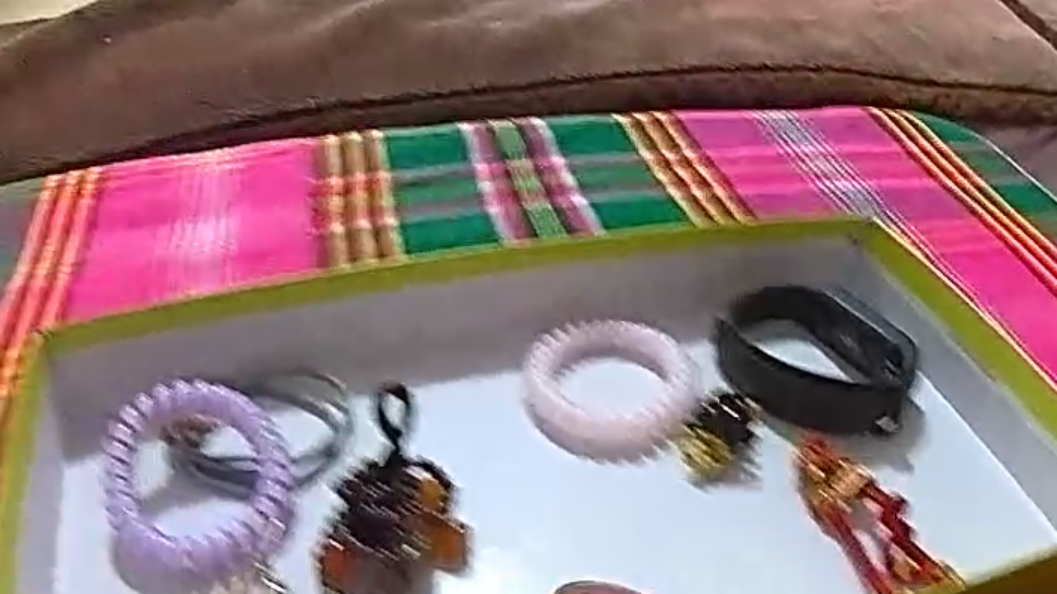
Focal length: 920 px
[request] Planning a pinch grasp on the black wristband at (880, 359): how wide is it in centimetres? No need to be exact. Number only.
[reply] 6
